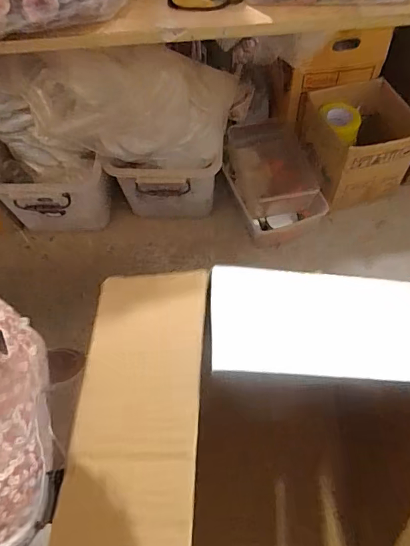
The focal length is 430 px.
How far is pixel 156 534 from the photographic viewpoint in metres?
0.597

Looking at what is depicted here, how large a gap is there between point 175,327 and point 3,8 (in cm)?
55.2

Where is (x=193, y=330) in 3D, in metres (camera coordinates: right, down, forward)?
(-0.016, 0.083, 0.710)

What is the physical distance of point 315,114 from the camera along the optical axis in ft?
3.959

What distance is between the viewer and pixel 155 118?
100.0cm

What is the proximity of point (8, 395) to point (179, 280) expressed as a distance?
0.289m

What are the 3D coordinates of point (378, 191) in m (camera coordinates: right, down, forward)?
(0.534, -0.260, 1.276)

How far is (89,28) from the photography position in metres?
0.712

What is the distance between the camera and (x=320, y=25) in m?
0.711

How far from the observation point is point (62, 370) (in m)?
1.183

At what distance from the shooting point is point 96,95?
1.014 metres

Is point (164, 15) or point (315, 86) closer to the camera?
point (164, 15)

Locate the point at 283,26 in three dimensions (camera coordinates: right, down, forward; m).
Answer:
(0.141, -0.447, 0.716)

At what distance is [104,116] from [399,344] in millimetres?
769

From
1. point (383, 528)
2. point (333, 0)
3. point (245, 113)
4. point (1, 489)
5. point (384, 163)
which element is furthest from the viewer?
point (245, 113)

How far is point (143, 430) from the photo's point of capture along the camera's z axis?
673 millimetres

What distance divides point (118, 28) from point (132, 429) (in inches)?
25.99

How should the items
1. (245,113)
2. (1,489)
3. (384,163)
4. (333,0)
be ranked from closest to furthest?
(1,489), (333,0), (384,163), (245,113)

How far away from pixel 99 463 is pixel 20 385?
0.155 m

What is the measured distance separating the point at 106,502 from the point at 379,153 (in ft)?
3.269

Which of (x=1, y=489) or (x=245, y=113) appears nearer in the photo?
(x=1, y=489)

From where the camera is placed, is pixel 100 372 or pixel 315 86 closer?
pixel 100 372

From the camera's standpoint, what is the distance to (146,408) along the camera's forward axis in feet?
2.253
